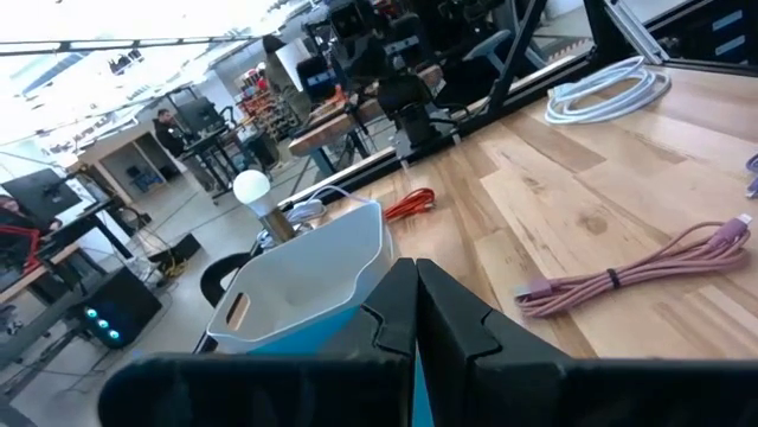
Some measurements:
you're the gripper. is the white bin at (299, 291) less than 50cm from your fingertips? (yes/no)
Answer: yes
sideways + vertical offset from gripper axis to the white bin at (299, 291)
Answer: 12.2cm to the left / 21.3cm down
